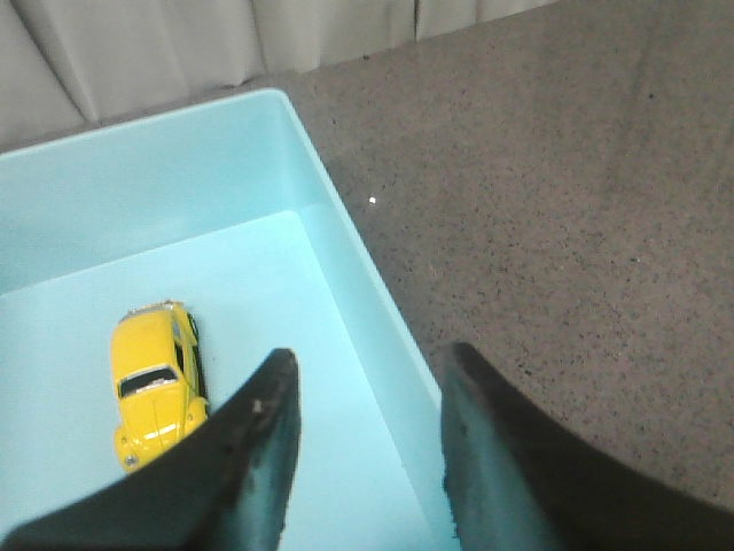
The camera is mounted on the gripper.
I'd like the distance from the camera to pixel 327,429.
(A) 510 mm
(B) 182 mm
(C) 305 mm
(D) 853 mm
C
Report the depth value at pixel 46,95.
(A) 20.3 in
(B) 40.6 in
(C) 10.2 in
A
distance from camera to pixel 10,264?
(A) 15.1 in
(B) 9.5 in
A
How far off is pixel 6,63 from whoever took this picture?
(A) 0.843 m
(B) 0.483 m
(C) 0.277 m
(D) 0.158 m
B
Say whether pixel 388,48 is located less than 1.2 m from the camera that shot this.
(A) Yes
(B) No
A
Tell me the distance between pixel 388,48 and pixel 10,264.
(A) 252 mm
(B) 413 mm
B
